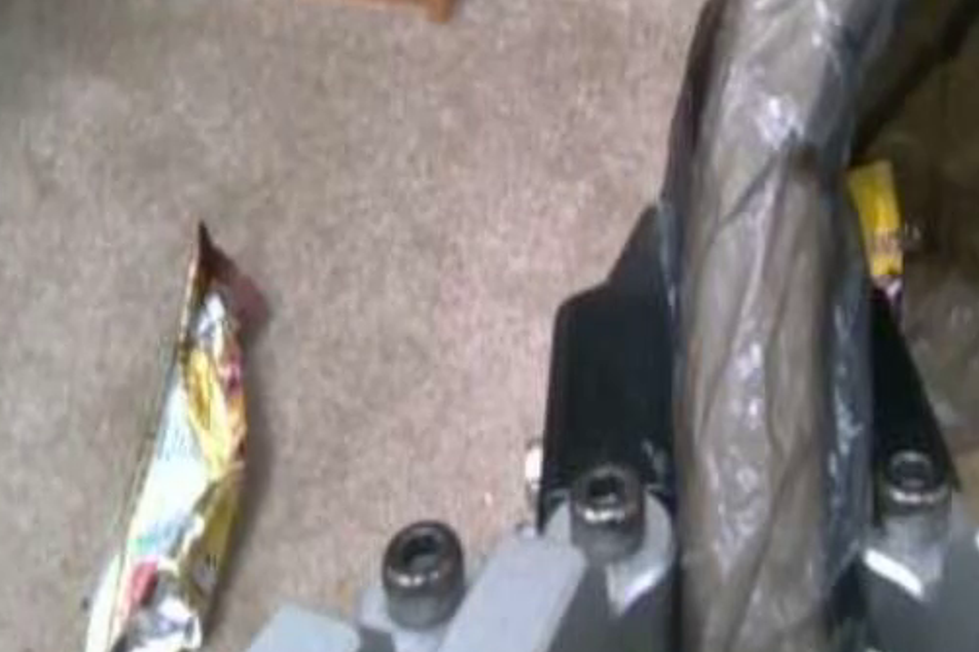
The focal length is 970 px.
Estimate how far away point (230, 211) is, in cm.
67.2
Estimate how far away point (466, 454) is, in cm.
56.7
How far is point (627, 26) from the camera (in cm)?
80.4
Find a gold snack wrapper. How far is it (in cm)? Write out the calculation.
Location: (178, 460)
Edges: (141, 464), (242, 493)
Apparent span = sqrt((242 - 141)^2 + (493 - 464)^2) = 105 px
Actual span ≈ 6.0 cm
Depth = focal length * actual span / apparent span = 970 * 6.0 / 105 = 55.4 cm
